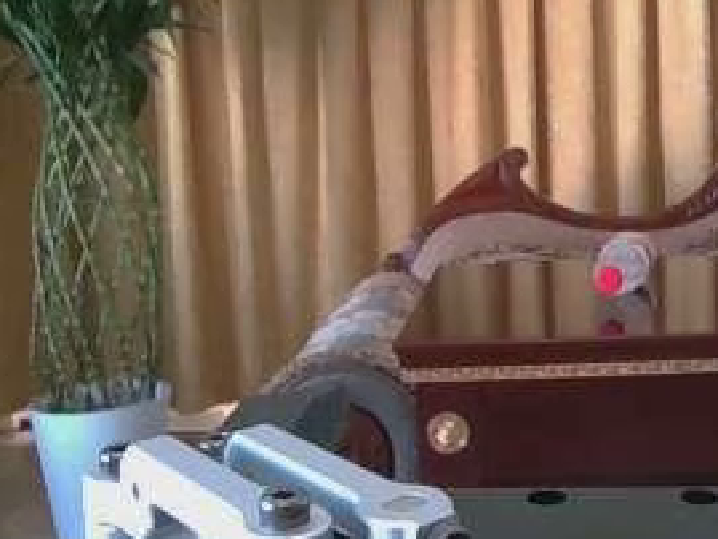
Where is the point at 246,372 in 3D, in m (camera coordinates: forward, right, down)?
(3.360, -0.327, 0.305)

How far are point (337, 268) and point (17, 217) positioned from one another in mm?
1017

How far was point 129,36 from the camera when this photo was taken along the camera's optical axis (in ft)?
8.445

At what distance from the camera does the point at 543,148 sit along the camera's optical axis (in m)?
3.145

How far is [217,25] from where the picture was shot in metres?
3.233

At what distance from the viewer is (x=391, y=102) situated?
3210 millimetres

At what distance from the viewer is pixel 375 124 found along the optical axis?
3230mm

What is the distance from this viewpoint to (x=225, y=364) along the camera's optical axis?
341.2 centimetres

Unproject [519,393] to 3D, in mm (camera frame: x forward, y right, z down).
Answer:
(1101, 168, 129)

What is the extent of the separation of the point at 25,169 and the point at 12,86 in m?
0.258

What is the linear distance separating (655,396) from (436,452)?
23.6 centimetres

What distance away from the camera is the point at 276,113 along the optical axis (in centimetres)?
326.1

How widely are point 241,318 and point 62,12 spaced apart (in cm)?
117.8

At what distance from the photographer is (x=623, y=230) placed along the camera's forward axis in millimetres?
2537

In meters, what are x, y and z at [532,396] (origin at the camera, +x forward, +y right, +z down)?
(1.099, 0.182, 0.132)

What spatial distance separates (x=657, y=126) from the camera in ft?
10.157

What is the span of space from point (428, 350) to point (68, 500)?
171.6 cm
